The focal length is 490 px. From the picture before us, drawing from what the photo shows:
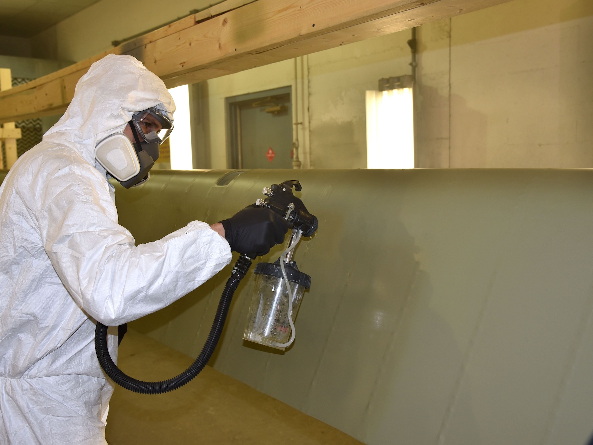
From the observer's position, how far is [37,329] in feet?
4.32

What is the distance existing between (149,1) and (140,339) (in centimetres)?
496

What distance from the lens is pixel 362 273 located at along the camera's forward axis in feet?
5.97

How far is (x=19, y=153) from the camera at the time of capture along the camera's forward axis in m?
8.17

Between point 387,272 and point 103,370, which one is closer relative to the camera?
point 103,370

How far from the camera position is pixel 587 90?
11.2 feet

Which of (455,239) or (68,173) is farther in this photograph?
(455,239)

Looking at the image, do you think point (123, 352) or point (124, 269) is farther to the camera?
point (123, 352)

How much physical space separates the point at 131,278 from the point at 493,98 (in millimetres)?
3666

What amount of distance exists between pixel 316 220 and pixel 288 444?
1.39 m

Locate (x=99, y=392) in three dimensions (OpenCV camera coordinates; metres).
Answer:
(-0.62, 0.53, 1.51)

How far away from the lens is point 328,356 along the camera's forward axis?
5.91ft

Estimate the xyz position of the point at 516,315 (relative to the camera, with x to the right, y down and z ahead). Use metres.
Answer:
(0.63, 0.27, 1.41)

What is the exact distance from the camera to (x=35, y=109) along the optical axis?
11.1 ft

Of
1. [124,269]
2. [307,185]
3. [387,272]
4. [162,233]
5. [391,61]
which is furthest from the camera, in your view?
[391,61]

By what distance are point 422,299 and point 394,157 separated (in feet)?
7.44

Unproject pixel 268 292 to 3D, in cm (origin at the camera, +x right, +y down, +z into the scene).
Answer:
(-10, 23, 162)

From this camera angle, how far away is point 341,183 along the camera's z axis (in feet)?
6.87

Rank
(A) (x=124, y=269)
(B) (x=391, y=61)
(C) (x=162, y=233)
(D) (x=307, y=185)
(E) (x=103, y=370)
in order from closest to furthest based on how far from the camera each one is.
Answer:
(A) (x=124, y=269) → (E) (x=103, y=370) → (D) (x=307, y=185) → (C) (x=162, y=233) → (B) (x=391, y=61)

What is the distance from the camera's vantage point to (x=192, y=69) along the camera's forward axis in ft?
7.11

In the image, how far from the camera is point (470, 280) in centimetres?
152

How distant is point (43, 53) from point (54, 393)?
9745 millimetres

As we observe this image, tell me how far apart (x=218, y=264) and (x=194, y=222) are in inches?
4.7
